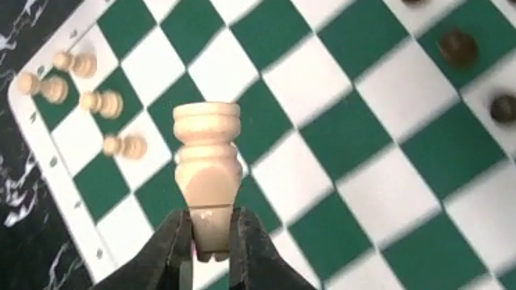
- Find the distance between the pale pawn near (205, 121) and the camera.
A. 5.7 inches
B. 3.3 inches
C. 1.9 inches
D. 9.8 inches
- A
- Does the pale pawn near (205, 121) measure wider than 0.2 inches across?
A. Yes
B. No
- A
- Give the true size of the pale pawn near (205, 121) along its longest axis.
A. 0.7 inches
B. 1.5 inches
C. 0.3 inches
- B
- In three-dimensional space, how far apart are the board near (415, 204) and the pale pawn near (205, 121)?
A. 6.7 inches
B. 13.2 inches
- A
